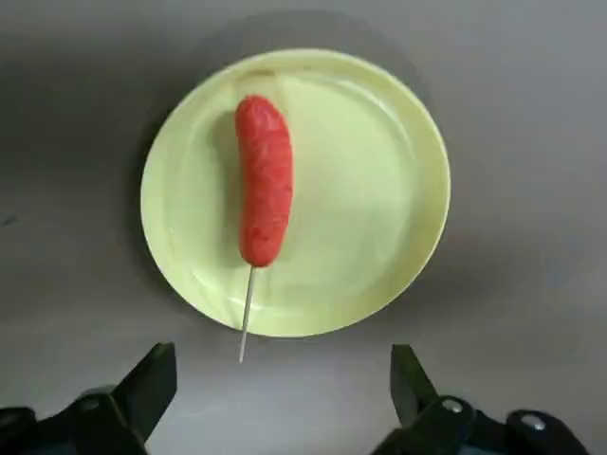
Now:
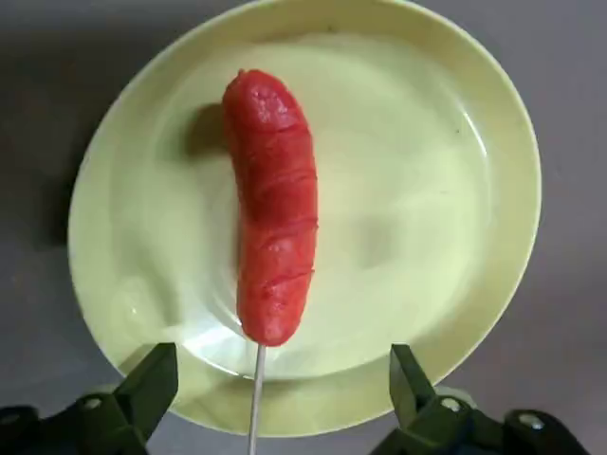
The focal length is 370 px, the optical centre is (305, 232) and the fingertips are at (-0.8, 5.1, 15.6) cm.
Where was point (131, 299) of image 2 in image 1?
[174, 231]
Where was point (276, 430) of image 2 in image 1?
[263, 330]
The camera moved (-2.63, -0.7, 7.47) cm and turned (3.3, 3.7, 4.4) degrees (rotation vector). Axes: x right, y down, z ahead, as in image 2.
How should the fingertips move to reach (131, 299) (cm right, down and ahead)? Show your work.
Match in image 1: (174, 231)
Lens distortion: small
Without the rotation = (174, 231) rotated by (-3.3, -3.7, -4.4) degrees = (147, 264)
Parallax in y = 264 − 299 = -35 px
Pixels from centre = 264 − 232 = 32 px
Depth = (focal length × move down − pixels from centre × move ahead) ÷ parallax = (370 × (-0.7) − 32 × 7.47) ÷ (-35) = (-259 − 239.04) ÷ (-35) = -498.04 ÷ (-35) = 14.2 cm
Right of the camera = (x − centre x) × depth ÷ focal length = (131 − 305) × 14.2 ÷ 370 = -6.7 cm
Down from the camera = (y − centre y) × depth ÷ focal length = (299 − 232) × 14.2 ÷ 370 = 2.6 cm
Offset = (right, down, depth) − fingertips = (-6.7, 2.6, 14.2) − (-0.8, 5.1, 15.6) = (-5.9, -2.5, -1.4) cm
Between the fingers? no
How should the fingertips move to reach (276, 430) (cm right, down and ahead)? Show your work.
Match in image 1: (263, 330)
Lens distortion: small
Without the rotation = (263, 330) rotated by (-3.3, -3.7, -4.4) degrees = (246, 358)
Parallax in y = 358 − 430 = -72 px
Pixels from centre = 358 − 232 = 126 px
Depth = (focal length × move down − pixels from centre × move ahead) ÷ parallax = (370 × (-0.7) − 126 × 7.47) ÷ (-72) = (-259 − 941.22) ÷ (-72) = -1200.22 ÷ (-72) = 16.7 cm
Right of the camera ≈ -1.3 cm
Down from the camera ≈ 9.1 cm
Offset = (right, down, depth) − fingertips = (-1.3, 9.1, 16.7) − (-0.8, 5.1, 15.6) = (-0.5, 4.0, 1.1) cm
Between the fingers? no
